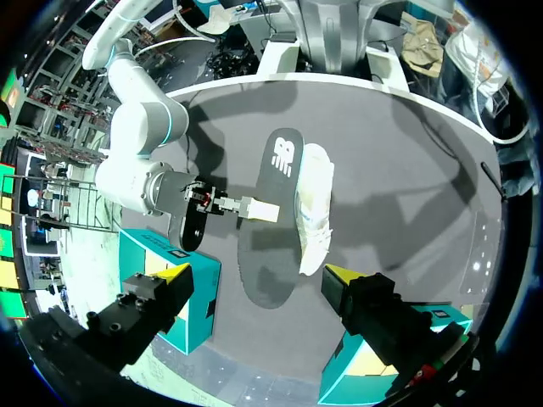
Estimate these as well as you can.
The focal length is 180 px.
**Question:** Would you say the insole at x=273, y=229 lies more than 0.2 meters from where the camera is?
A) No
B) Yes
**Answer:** B

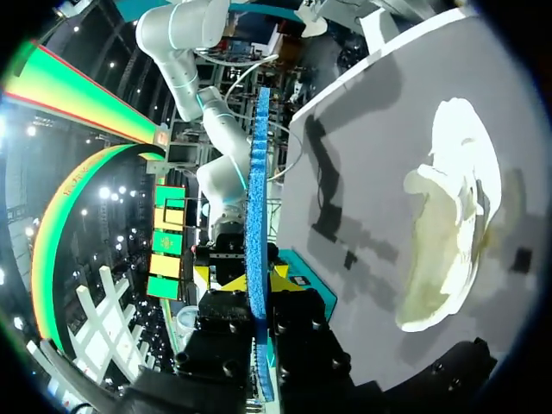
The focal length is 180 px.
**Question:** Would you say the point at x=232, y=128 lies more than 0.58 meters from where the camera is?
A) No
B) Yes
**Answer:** A

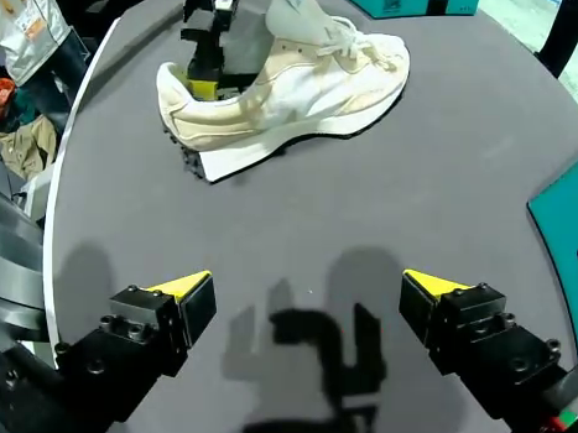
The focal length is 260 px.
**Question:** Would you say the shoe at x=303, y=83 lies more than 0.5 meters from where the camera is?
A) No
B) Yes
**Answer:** A

